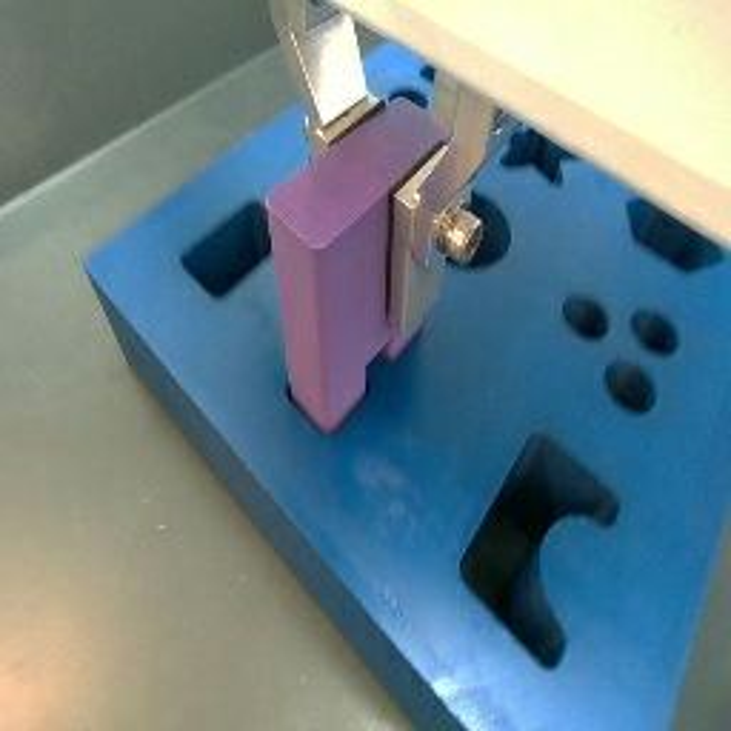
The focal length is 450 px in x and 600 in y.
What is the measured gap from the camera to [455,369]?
0.531 ft

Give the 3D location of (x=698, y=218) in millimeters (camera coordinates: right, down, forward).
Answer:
(47, -15, 61)

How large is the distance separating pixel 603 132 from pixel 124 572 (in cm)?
19.2

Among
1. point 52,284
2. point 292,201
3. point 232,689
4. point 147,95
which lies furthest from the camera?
point 147,95

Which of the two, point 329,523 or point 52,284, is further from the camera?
point 52,284

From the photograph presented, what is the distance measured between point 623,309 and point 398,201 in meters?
0.117

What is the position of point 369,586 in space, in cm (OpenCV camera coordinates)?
(0.4, 4.7, 12.6)

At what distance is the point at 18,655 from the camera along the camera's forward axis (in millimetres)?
161

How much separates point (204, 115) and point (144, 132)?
1.71 inches

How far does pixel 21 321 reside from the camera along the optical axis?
9.27 inches

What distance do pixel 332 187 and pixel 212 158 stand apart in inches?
8.95

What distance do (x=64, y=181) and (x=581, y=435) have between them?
1.059 ft

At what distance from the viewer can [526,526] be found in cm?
18.1

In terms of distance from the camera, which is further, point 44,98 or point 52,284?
point 44,98

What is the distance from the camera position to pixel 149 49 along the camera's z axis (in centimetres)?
31.1

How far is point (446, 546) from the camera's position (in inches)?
5.19

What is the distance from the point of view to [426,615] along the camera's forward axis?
0.403ft

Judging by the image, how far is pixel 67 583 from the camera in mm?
173

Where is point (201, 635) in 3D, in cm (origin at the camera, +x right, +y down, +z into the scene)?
(-5.8, 7.6, 16.6)

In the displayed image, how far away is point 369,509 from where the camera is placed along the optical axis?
13.7 cm

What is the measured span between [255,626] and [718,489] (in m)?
0.163

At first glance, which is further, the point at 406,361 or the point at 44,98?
the point at 44,98

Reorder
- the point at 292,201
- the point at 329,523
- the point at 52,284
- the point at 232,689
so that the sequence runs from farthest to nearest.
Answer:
the point at 52,284, the point at 232,689, the point at 329,523, the point at 292,201
